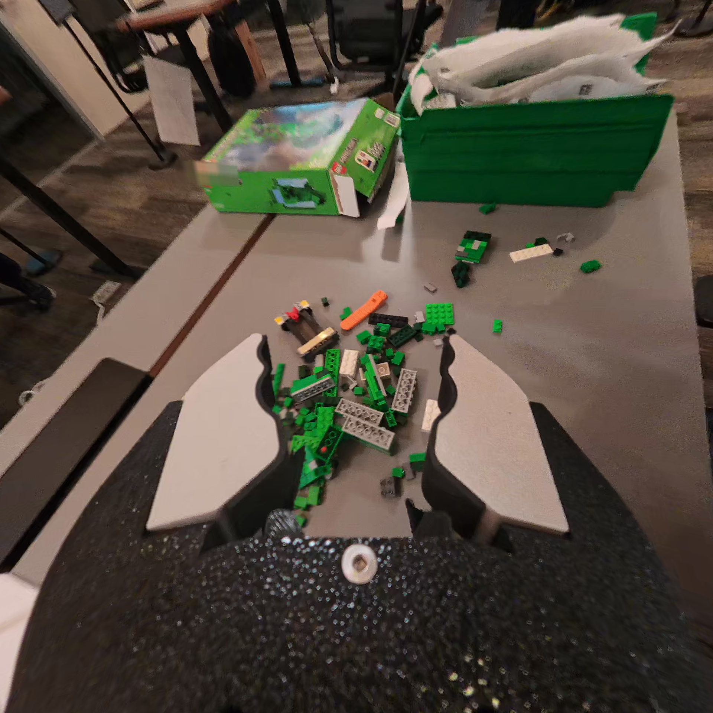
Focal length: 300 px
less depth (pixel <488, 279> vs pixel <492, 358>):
pixel <492, 358>
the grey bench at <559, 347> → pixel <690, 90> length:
99.9 inches
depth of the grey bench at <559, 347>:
12.6 inches
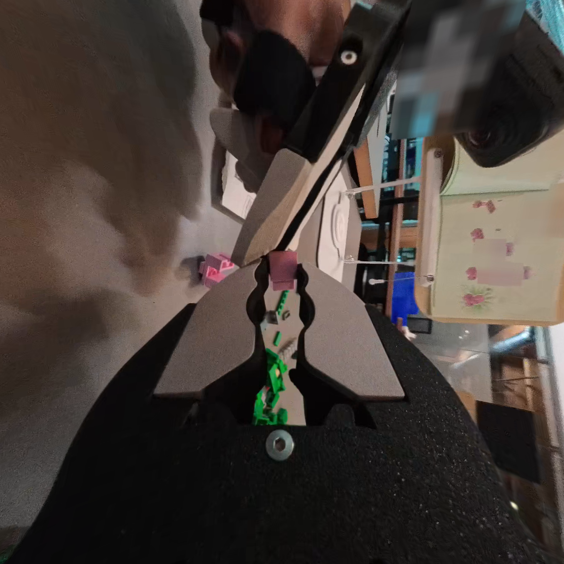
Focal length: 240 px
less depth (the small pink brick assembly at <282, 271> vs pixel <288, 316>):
the small pink brick assembly at <282, 271>
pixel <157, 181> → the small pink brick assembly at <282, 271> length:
3.6 inches
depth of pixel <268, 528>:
1.5 inches
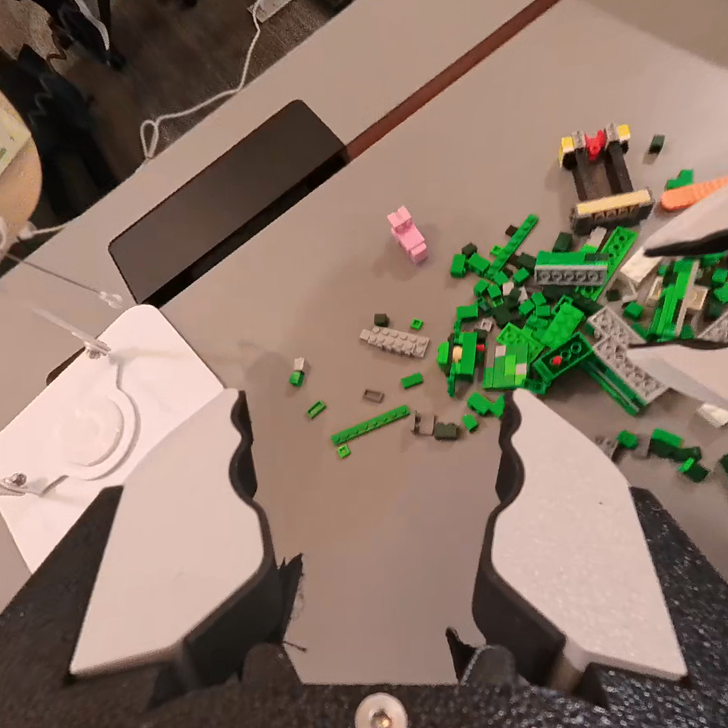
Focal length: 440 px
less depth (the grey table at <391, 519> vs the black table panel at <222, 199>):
the grey table
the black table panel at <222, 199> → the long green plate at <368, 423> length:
11.4 inches
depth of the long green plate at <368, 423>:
13.1 inches
